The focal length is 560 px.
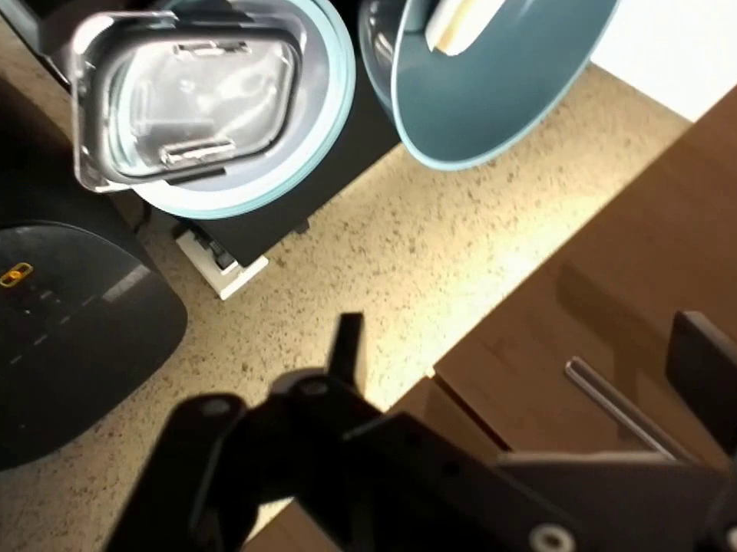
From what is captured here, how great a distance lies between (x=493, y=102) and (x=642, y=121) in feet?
1.19

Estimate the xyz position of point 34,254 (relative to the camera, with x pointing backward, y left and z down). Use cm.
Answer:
(-47.2, 26.5, -1.7)

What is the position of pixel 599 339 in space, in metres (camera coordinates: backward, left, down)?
(-0.266, -0.113, 0.031)

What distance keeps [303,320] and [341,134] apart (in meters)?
0.23

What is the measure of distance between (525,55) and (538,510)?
728 mm

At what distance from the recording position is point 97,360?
1.917 feet

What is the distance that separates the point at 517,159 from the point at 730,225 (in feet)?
1.83

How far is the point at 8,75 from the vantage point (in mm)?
622

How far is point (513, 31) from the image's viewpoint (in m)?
0.70

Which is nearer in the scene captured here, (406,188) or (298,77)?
(298,77)

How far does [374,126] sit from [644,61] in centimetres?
56.4

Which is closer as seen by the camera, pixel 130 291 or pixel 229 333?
pixel 130 291

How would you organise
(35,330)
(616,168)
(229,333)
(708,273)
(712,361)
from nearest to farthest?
(712,361), (708,273), (35,330), (229,333), (616,168)

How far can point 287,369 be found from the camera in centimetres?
61.5

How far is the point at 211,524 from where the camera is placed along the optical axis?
0.274ft

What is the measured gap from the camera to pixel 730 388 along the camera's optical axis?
0.12 m

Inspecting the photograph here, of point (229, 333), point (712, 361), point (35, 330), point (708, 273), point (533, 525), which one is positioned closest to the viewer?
point (533, 525)

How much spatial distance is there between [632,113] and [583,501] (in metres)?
0.98

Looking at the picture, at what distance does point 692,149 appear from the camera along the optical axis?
0.28 meters

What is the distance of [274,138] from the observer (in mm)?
600

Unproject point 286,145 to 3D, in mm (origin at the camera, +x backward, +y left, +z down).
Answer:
(-628, 89, -144)

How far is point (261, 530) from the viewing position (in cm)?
27.3

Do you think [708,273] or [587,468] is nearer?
[587,468]
